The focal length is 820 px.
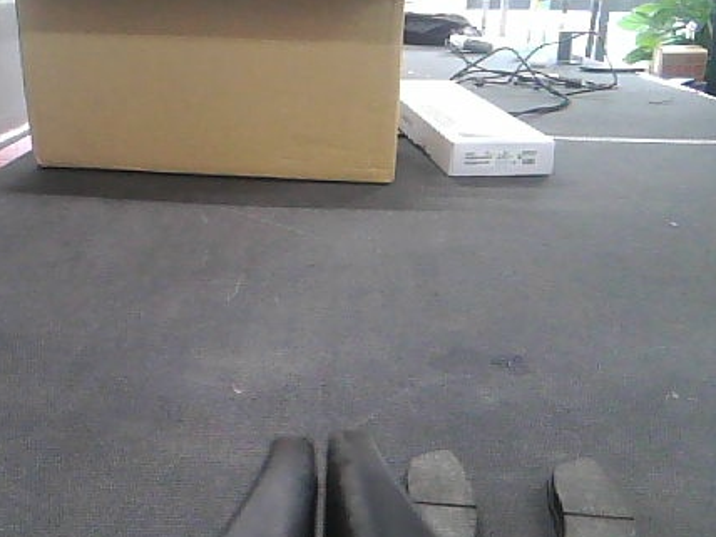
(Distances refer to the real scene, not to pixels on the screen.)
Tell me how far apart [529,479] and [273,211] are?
51.8 centimetres

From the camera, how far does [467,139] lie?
109.0 cm

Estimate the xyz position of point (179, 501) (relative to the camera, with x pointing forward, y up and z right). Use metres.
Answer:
(0.408, -0.116, -0.089)

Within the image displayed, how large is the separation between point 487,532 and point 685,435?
160 millimetres

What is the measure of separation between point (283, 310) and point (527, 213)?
39.6 cm

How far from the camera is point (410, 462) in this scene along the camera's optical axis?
430 millimetres

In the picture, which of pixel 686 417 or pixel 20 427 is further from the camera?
pixel 686 417

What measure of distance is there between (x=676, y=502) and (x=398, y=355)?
20.5cm

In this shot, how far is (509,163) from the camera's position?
109.0 cm

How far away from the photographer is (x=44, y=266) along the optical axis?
2.317 feet

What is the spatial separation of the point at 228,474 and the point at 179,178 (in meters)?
0.64

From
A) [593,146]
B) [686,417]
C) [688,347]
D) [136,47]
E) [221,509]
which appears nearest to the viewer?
[221,509]

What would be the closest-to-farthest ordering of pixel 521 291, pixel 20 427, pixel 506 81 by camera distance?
pixel 20 427 → pixel 521 291 → pixel 506 81

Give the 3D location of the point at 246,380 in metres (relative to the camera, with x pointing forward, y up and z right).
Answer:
(0.531, -0.073, -0.072)

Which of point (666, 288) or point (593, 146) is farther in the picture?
point (593, 146)

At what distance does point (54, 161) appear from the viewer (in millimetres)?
1022

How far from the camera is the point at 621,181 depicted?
3.610 feet

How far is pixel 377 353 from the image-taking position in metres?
0.58

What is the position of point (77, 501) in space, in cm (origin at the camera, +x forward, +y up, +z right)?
(40.3, -11.5, -13.8)

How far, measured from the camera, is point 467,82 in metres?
2.02

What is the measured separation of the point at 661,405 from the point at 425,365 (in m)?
0.15

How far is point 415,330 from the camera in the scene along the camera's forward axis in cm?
61.6
